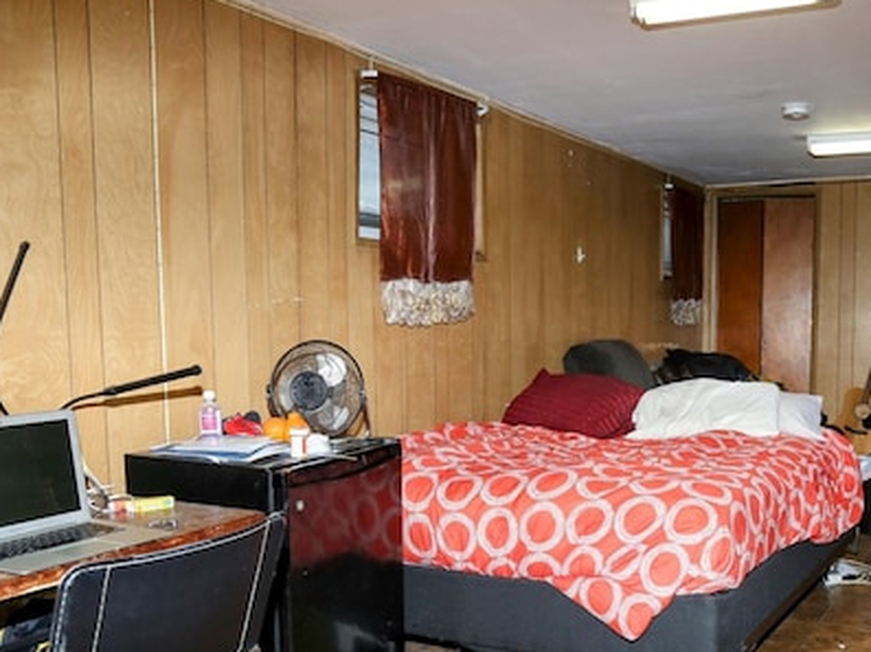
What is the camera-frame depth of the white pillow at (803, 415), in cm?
469.5
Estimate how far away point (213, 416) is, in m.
2.938
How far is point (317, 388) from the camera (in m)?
3.178
